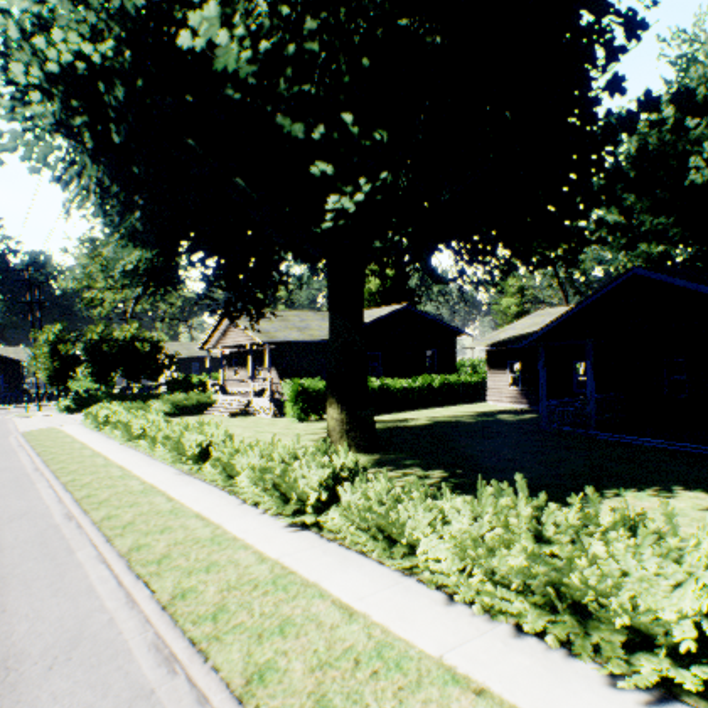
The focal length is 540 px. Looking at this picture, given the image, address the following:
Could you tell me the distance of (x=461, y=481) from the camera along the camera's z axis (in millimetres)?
13856

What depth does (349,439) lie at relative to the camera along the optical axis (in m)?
18.9

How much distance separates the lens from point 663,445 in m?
16.2

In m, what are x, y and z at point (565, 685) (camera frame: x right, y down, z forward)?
(2.09, 3.27, 4.99)

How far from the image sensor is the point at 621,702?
4.67 m

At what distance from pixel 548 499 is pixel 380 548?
478 centimetres

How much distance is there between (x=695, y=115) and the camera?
28.3 metres

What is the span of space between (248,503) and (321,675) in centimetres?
692

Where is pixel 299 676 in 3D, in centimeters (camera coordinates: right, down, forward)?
(-56, 340, 556)

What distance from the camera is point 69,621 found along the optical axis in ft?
24.9

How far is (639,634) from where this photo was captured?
518cm

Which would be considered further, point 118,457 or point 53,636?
point 118,457

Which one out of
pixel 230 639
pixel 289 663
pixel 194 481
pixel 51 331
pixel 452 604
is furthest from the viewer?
pixel 51 331

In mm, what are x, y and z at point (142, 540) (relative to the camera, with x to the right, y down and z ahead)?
(-4003, 3613, 10546)

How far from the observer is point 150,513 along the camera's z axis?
490 inches

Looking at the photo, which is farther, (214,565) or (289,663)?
(214,565)

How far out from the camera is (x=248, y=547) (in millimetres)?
9700

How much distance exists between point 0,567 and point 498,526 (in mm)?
8826

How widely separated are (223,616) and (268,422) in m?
23.2

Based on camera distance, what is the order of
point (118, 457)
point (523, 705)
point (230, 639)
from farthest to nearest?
point (118, 457)
point (230, 639)
point (523, 705)

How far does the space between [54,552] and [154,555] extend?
2376 mm

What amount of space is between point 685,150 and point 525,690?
1148 inches

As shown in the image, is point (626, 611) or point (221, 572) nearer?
point (626, 611)
